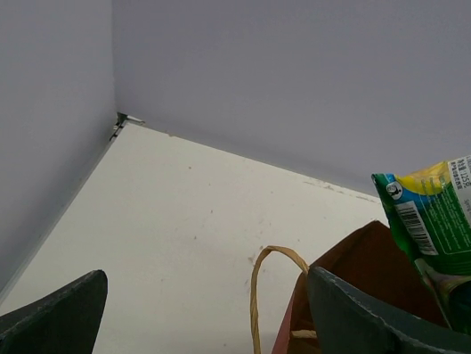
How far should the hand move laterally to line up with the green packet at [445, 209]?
Right 13.7 centimetres.
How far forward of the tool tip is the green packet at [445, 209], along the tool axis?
About 5.6 centimetres.
